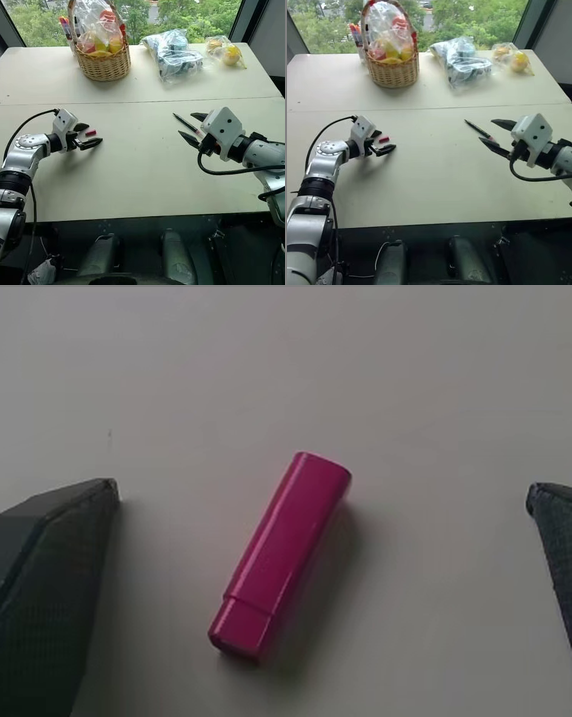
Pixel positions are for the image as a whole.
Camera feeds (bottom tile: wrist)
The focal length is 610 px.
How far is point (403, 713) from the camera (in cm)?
8.8
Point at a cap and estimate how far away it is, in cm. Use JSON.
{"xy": [280, 554], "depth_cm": 8.7}
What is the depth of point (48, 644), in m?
0.07
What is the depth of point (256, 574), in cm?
8.6
